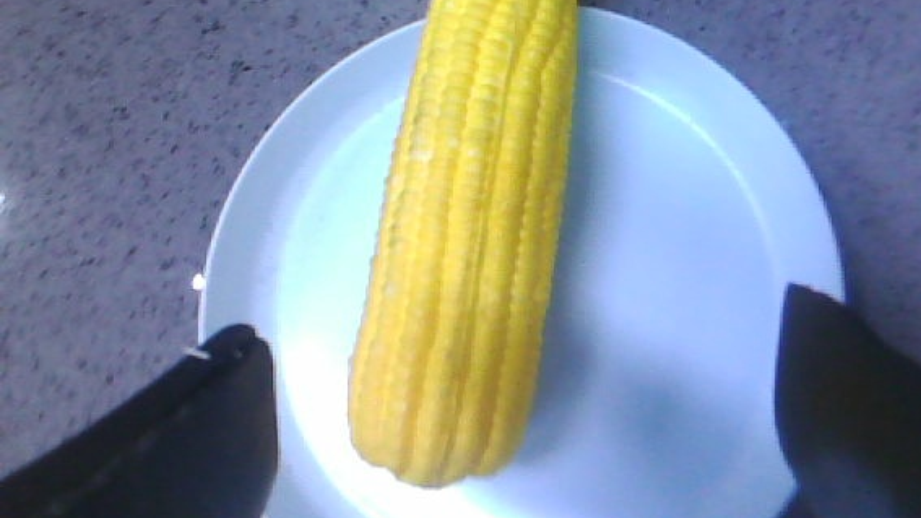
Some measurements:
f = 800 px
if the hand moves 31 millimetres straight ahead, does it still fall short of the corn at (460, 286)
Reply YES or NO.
YES.
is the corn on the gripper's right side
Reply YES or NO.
NO.
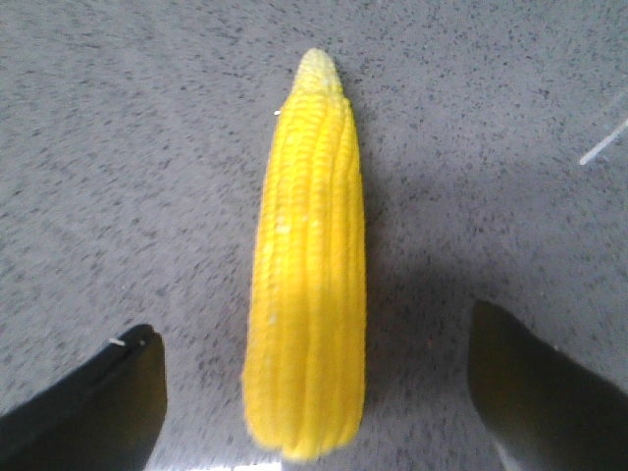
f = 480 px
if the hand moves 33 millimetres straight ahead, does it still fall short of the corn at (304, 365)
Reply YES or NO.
YES.
